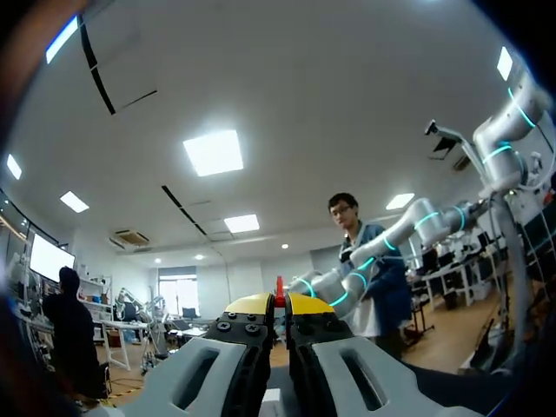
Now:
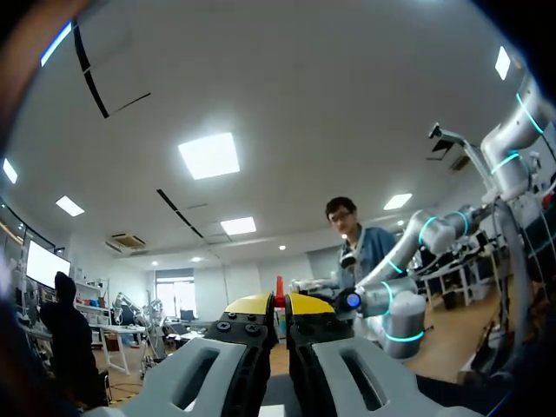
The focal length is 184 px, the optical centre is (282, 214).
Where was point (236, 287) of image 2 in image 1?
[239, 285]
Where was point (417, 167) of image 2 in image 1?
[419, 166]
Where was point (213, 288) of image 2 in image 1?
[215, 286]
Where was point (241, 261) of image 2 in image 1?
[243, 259]
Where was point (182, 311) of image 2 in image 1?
[184, 309]
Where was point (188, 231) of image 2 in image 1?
[191, 228]
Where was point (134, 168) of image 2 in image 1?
[139, 164]
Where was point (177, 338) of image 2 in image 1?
[179, 334]
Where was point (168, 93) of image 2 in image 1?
[173, 91]
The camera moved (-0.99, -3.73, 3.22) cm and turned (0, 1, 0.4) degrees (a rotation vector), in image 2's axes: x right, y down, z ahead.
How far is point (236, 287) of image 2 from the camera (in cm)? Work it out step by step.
Match in image 1: (239, 285)
Lens distortion: small
Corrected for the turn = (239, 285) rotated by (0, -1, -0.4) degrees = (236, 286)
Disparity in y = 286 - 287 = -1 px, too small to triangulate
Depth by eye ≈ 494.0 cm
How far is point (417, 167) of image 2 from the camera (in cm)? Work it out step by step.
Match in image 1: (419, 166)
Lens distortion: too large to triangulate
Depth by eye ≈ 287.9 cm
